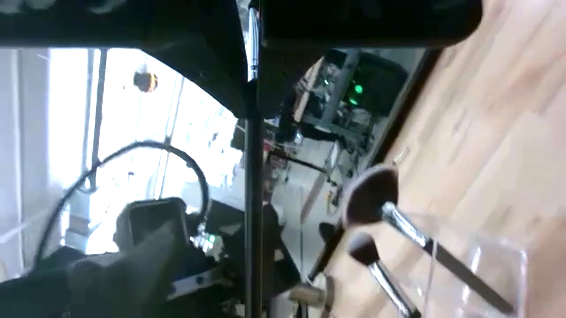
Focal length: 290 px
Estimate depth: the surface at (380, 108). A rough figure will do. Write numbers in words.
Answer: two hundred seventy-nine centimetres
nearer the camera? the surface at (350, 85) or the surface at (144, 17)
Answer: the surface at (144, 17)
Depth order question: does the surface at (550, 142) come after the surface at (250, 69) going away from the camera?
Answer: yes
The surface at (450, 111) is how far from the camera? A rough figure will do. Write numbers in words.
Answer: thirty-eight centimetres
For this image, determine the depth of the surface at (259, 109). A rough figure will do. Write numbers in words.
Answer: ten centimetres
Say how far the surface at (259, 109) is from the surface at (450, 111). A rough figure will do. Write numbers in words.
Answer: thirty-seven centimetres
